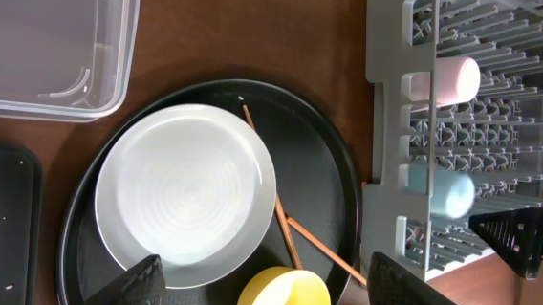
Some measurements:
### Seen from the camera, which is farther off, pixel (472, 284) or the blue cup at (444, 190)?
pixel (472, 284)

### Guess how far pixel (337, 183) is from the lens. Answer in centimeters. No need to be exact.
44

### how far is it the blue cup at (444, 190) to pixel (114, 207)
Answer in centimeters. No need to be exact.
39

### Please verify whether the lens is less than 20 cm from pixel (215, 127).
no

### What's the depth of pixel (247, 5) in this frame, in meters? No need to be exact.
0.36

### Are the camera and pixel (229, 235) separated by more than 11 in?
yes

